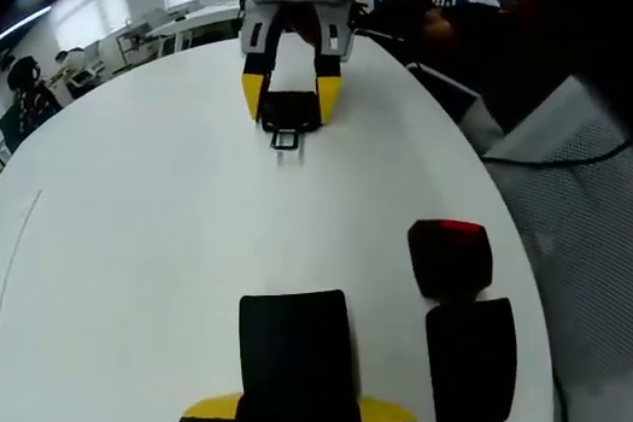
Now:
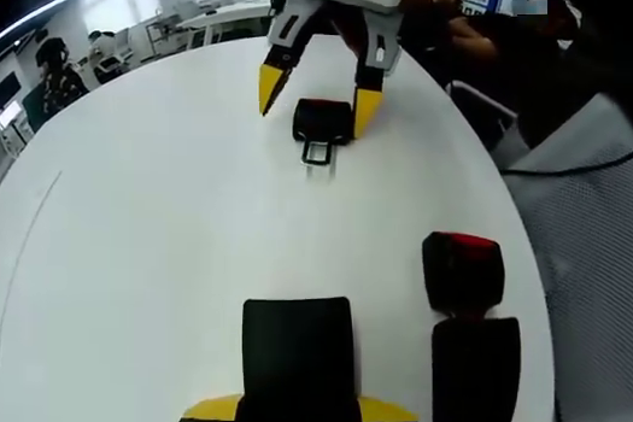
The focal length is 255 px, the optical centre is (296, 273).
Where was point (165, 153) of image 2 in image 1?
[141, 159]
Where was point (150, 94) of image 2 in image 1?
[122, 100]
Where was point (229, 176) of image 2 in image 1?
[208, 177]
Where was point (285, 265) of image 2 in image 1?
[271, 264]
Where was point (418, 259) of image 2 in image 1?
[405, 247]
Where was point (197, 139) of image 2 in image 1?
[172, 142]
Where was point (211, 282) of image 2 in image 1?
[198, 287]
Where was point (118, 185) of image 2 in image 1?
[96, 195]
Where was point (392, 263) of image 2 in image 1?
[379, 253]
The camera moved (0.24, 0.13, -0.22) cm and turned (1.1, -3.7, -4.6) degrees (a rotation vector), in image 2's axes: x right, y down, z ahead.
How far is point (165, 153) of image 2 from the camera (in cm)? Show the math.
In image 1: (141, 159)
Lens distortion: too large to triangulate
Depth ≈ 20.4 cm
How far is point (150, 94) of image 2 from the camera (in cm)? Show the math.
In image 1: (122, 100)
Lens distortion: too large to triangulate
Depth ≈ 27.9 cm
